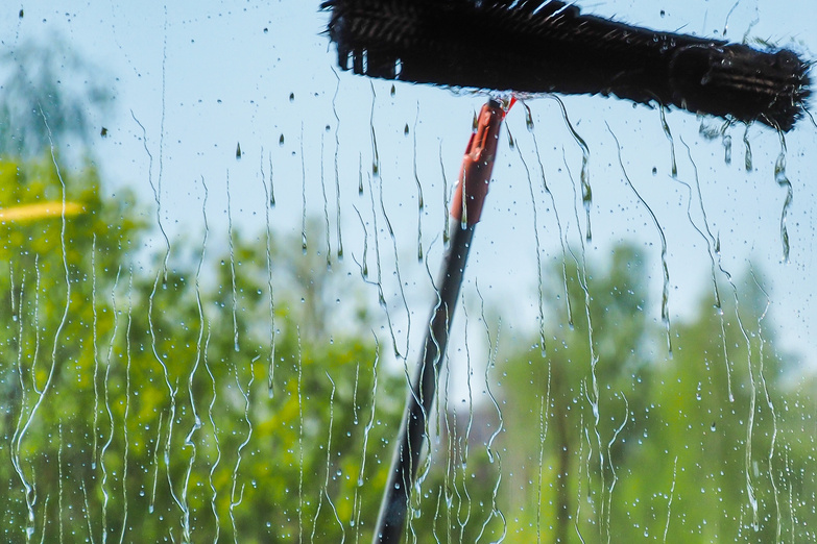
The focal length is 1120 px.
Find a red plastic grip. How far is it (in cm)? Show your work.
Position in the image: (478, 165)
Edge pixels: (462, 221), (495, 101)
Apparent size = √((495 − 462)² + (221 − 101)²) = 124 px
True size ≈ 11.0 cm
Distance = focal length × true size ÷ apparent size = 1120 × 11.0 ÷ 124 = 99.4 cm
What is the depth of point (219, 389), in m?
1.036
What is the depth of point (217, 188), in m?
1.019
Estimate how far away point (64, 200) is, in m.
1.028
